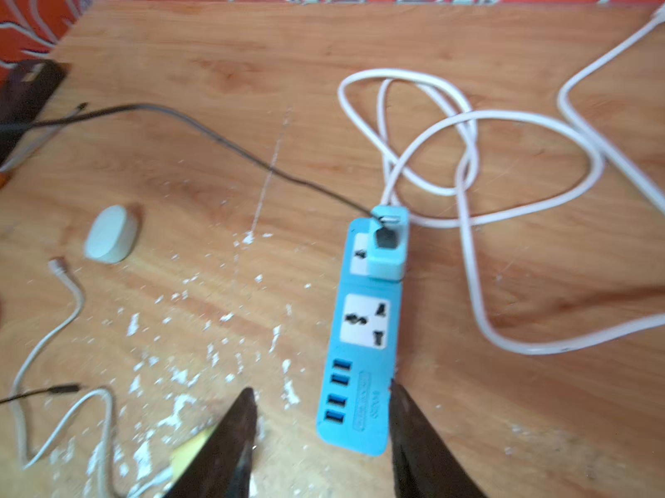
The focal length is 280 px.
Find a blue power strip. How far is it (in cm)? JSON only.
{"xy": [361, 355], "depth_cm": 20.2}
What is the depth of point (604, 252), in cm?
22.3
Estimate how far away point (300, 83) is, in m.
0.368
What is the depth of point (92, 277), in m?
0.316
